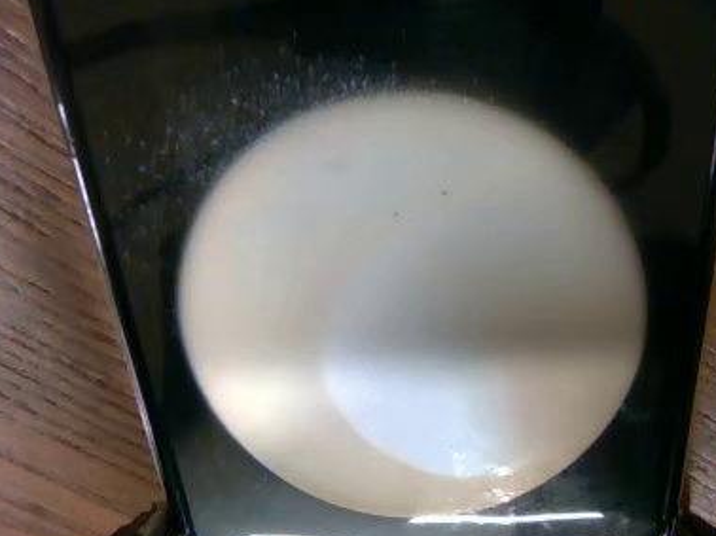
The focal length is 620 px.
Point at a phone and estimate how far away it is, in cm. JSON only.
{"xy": [186, 61], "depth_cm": 6.9}
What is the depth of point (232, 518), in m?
0.091
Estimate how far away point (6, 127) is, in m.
0.075
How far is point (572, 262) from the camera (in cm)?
7.5
